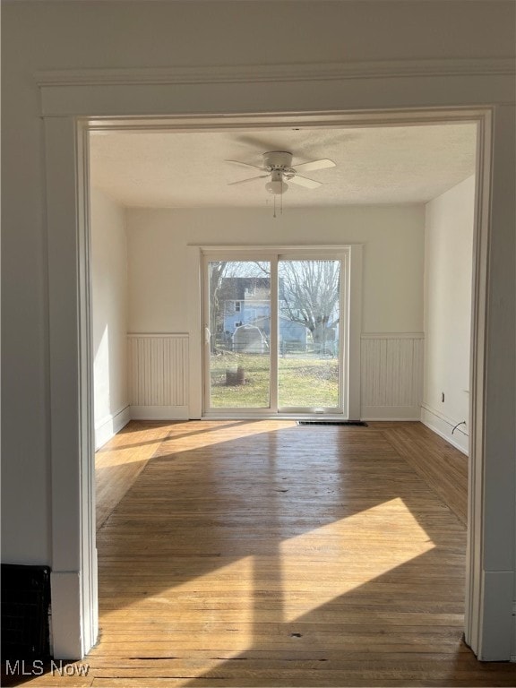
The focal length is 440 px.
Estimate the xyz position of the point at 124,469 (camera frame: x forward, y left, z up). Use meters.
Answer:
(3.68, 1.12, -1.06)

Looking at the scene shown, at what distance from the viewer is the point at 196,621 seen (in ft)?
6.16

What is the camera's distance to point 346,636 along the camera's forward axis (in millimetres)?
1794

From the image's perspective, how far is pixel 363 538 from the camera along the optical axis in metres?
2.57

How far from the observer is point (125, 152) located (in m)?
3.32

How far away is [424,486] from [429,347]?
220cm

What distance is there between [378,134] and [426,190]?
5.87ft

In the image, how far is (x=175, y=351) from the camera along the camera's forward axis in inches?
211

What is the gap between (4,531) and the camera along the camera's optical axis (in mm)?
1683

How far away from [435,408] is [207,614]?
3792mm

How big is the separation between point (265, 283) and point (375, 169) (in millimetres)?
2007

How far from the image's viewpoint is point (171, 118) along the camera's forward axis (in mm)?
1638

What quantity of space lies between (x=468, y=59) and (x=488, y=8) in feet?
0.61

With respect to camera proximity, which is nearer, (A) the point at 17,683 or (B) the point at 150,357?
(A) the point at 17,683

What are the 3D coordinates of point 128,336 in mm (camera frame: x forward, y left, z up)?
(5328, 1571, 92)

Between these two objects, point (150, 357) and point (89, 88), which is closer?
point (89, 88)

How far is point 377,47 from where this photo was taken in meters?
1.57

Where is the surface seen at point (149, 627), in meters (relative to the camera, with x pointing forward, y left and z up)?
(1.84, 0.46, -1.19)

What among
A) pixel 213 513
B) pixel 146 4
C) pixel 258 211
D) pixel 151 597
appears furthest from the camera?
pixel 258 211

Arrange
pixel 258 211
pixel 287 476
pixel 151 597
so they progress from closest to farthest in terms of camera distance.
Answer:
pixel 151 597, pixel 287 476, pixel 258 211

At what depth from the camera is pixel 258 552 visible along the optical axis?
7.96ft

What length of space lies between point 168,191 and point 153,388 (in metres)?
2.32

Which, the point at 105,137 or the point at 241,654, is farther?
the point at 105,137
